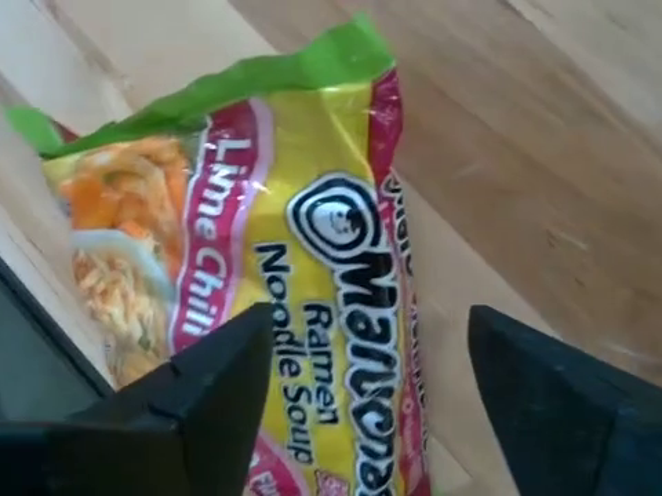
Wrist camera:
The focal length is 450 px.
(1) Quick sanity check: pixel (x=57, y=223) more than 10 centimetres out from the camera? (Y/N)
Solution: Y.
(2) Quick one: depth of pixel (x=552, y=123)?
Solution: 9.6 centimetres.
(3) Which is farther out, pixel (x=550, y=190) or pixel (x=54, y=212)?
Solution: Pixel (x=54, y=212).
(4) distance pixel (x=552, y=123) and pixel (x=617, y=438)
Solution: 6.5 centimetres.
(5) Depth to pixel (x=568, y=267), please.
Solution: 10.4 centimetres.
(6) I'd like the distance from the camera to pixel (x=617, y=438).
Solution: 5.8 centimetres.
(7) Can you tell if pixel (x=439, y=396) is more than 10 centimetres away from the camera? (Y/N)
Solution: Y.
